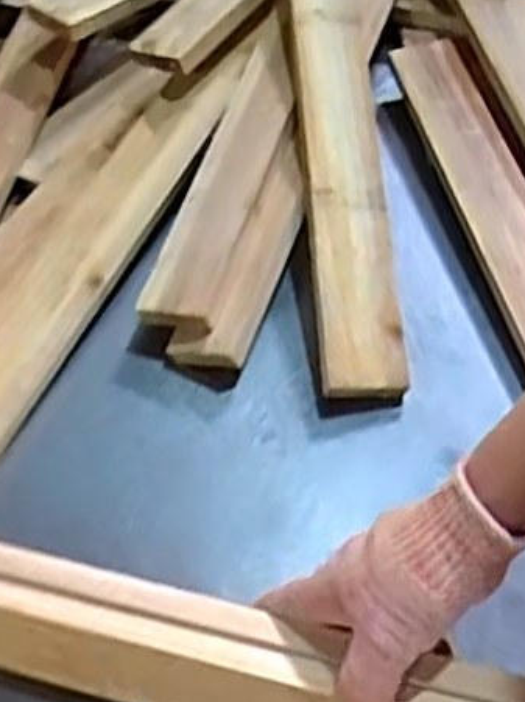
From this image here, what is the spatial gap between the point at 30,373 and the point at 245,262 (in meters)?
0.180

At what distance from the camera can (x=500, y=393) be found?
70.0cm

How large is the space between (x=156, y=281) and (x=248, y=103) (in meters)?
0.215

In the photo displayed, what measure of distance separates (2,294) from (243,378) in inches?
8.01

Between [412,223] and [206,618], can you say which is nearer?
[206,618]

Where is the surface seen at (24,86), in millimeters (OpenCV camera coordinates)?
(-227, -252, 934)

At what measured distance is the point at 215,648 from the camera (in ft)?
1.837

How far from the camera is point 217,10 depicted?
0.867 m

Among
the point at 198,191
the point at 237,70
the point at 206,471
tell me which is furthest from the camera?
the point at 237,70

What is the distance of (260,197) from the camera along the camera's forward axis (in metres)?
0.785

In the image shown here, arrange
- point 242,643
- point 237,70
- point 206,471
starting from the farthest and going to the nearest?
1. point 237,70
2. point 206,471
3. point 242,643

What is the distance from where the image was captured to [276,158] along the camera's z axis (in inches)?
32.04

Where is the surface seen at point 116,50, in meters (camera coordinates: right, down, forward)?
(-0.153, -0.313, 1.013)

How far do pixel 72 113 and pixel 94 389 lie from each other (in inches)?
12.37

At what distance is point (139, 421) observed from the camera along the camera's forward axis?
74.3 centimetres

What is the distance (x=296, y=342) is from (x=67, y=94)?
0.426 m

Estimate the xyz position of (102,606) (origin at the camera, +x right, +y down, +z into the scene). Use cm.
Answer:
(-9.2, 14.6, 58.4)

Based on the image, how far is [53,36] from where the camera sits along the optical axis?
0.938 meters

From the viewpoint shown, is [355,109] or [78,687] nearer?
[78,687]

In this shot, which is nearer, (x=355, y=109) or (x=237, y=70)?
(x=355, y=109)

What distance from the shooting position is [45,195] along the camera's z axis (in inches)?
33.44

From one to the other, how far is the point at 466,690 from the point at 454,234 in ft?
1.284

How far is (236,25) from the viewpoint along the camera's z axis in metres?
0.879
